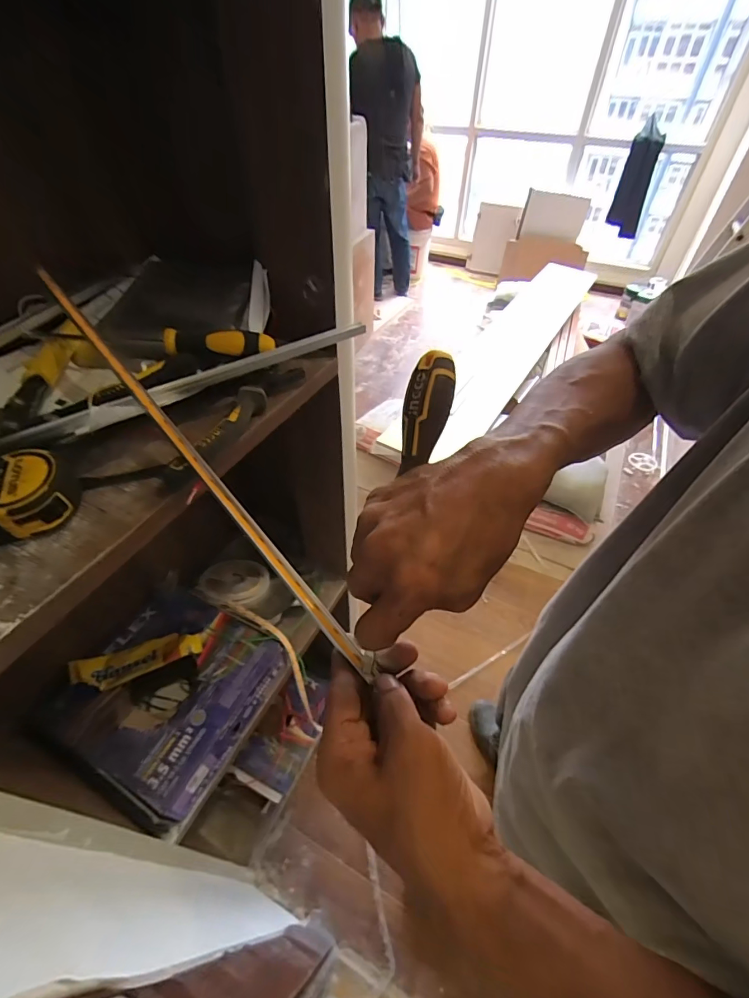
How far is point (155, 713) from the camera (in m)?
0.640
